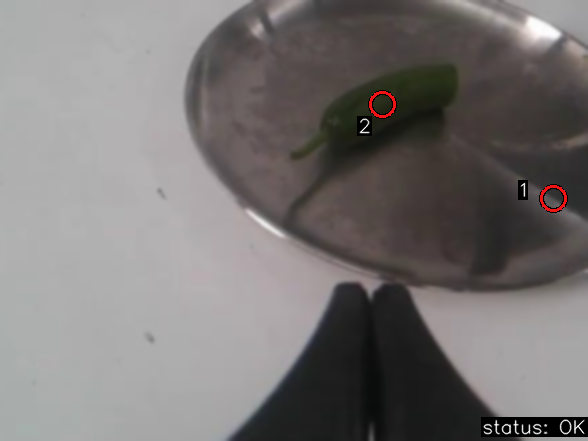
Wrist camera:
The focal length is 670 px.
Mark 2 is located 22.8 centimeters from the end effector's fingertips.
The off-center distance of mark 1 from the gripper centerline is 9.3 centimeters to the right.
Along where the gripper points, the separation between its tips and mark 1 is 20.3 centimeters.
